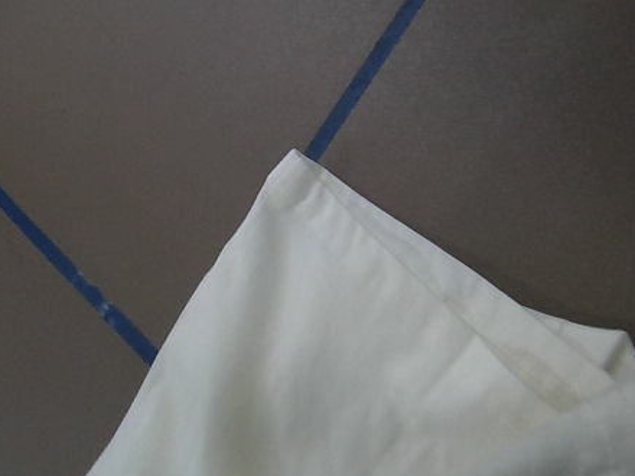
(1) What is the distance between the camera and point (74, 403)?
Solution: 37.8 centimetres
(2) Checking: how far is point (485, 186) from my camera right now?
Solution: 29.9 centimetres
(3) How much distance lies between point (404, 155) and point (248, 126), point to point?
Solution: 9.6 centimetres
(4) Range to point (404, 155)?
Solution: 32.1 centimetres
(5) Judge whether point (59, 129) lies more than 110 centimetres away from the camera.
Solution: nope
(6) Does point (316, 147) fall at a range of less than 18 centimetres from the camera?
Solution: nope
